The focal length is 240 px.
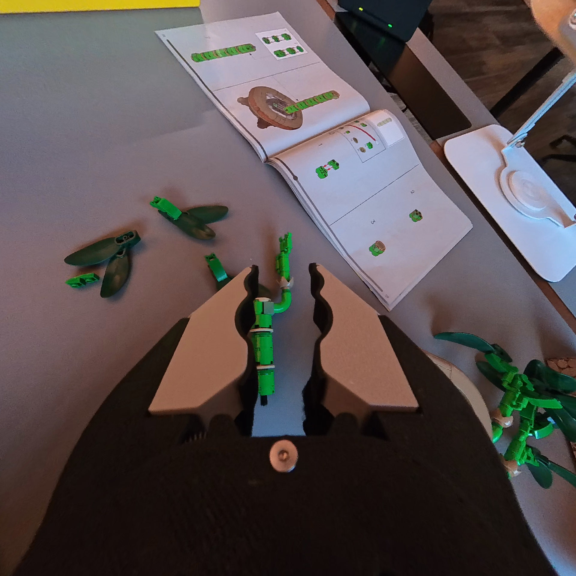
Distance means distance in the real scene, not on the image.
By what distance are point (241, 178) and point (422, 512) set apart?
249 mm

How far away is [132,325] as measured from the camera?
17.2 centimetres

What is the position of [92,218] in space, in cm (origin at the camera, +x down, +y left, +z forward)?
(-5.4, 15.1, 18.7)

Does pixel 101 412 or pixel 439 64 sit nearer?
pixel 101 412

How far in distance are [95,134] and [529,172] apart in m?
0.539

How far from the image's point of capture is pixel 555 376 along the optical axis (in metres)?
0.168

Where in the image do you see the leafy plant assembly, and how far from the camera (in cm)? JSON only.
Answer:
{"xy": [523, 405], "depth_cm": 17.8}

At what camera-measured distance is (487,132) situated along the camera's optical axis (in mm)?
359

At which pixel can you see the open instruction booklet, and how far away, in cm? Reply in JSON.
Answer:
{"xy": [311, 140], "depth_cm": 25.6}

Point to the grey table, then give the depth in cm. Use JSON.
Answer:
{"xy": [93, 124], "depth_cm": 21.2}

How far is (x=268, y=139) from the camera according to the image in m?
0.247

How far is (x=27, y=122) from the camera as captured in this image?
19.8 centimetres

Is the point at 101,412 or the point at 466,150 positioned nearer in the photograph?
the point at 101,412

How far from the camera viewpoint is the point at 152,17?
0.269 metres

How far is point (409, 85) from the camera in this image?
1.162ft

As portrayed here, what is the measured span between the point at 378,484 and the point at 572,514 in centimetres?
32.2

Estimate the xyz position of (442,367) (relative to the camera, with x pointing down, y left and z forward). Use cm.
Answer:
(5.3, -10.3, 16.1)

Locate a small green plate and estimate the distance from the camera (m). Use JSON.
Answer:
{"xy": [82, 279], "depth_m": 0.168}

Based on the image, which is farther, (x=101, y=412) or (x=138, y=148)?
(x=138, y=148)

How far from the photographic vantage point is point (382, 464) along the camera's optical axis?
49mm

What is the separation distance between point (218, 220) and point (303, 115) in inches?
6.54
